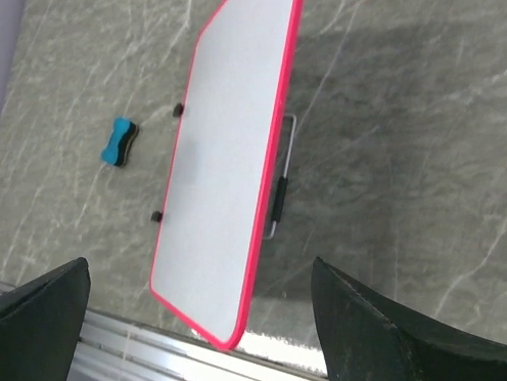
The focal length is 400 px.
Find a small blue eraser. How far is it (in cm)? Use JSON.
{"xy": [114, 155], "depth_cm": 60.2}
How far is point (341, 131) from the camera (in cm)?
44.2
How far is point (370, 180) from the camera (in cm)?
41.7
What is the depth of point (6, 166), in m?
0.798
